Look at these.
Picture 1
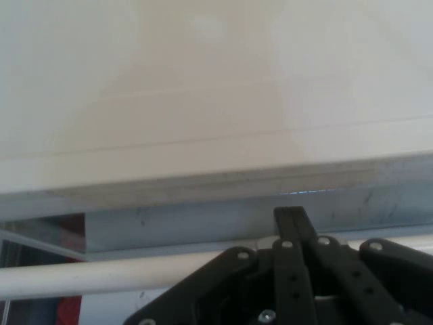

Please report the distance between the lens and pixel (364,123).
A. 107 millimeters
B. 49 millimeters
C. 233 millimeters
C. 233 millimeters

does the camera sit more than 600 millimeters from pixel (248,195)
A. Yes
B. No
B. No

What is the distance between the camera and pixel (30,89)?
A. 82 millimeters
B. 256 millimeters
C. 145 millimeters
B. 256 millimeters

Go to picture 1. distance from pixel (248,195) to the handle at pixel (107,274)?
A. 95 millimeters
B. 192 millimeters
A. 95 millimeters

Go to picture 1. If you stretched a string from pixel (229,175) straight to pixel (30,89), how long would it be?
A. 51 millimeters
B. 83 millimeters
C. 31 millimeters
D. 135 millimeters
D. 135 millimeters

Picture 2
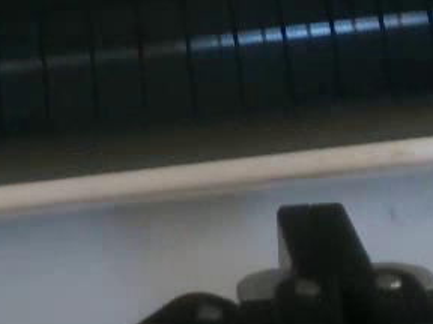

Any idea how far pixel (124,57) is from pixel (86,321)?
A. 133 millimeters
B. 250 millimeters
A. 133 millimeters

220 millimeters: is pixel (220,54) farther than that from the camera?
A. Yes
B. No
A. Yes

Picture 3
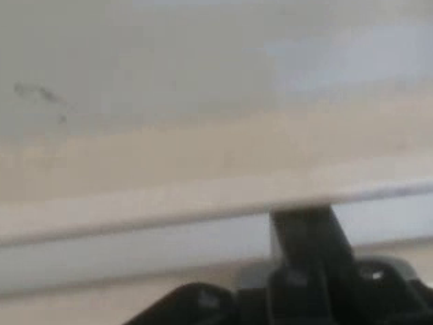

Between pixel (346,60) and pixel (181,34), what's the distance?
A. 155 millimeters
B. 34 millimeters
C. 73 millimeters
C. 73 millimeters

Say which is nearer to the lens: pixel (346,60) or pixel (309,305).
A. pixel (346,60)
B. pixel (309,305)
B. pixel (309,305)

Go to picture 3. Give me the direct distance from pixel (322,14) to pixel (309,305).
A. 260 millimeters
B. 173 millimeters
A. 260 millimeters

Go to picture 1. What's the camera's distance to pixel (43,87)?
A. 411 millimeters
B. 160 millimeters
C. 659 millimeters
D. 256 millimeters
D. 256 millimeters

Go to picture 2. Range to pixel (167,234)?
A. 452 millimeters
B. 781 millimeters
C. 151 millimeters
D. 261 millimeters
A. 452 millimeters

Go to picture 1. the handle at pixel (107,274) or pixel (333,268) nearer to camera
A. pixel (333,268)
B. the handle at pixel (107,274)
A. pixel (333,268)

